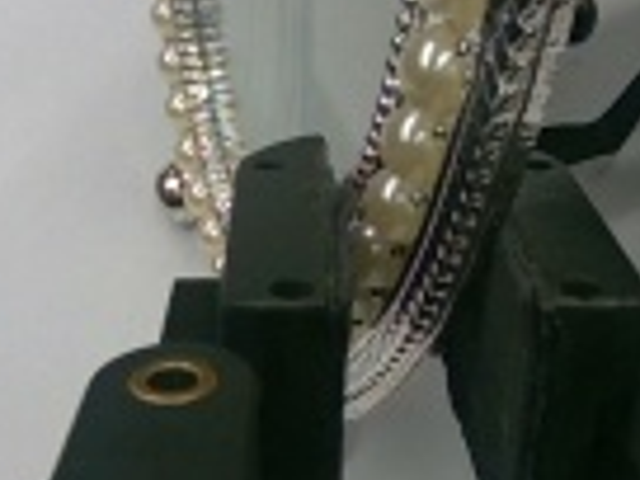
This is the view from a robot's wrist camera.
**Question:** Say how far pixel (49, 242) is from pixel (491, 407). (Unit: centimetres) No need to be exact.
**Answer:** 13 cm

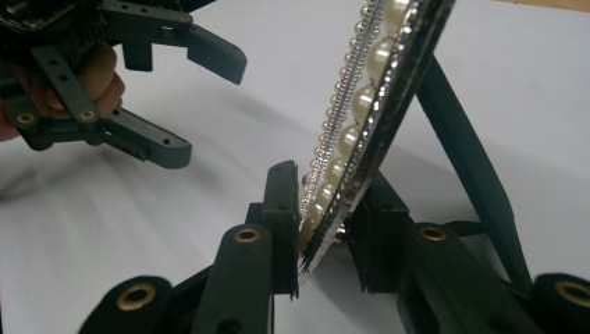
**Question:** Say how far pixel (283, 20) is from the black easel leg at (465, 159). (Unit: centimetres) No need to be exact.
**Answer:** 36 cm

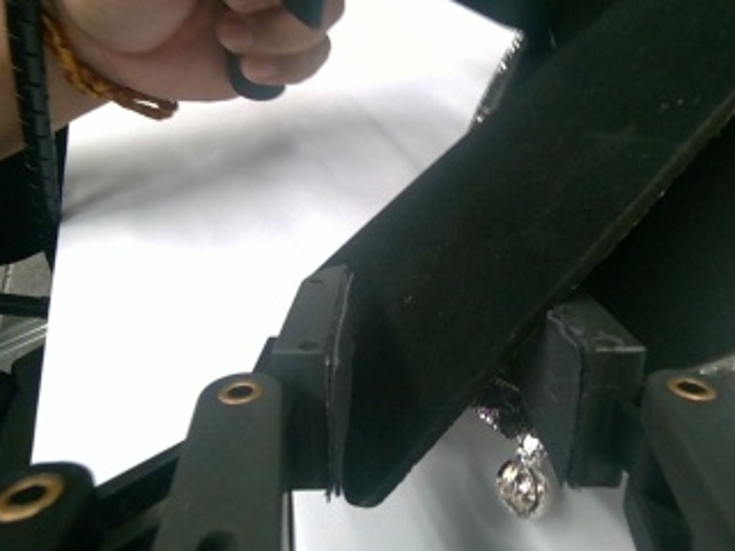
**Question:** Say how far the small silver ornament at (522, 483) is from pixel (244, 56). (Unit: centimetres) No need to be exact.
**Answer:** 19 cm

